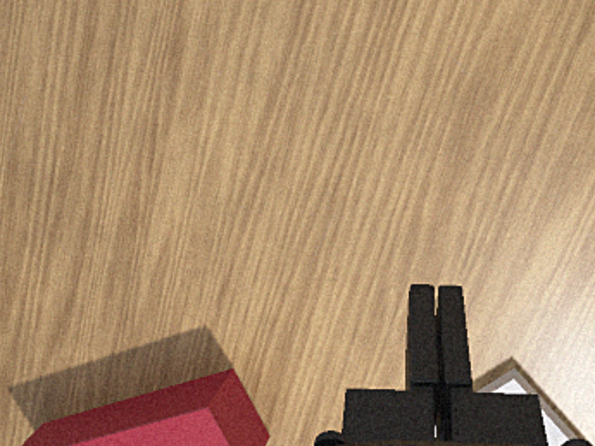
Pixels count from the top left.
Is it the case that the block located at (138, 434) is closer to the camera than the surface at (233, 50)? no
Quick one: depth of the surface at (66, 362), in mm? about 427 millimetres
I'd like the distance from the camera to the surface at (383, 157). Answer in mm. about 322 millimetres
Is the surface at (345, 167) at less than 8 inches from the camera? no
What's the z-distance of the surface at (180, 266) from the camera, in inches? about 14.9 inches
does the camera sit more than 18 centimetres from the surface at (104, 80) yes
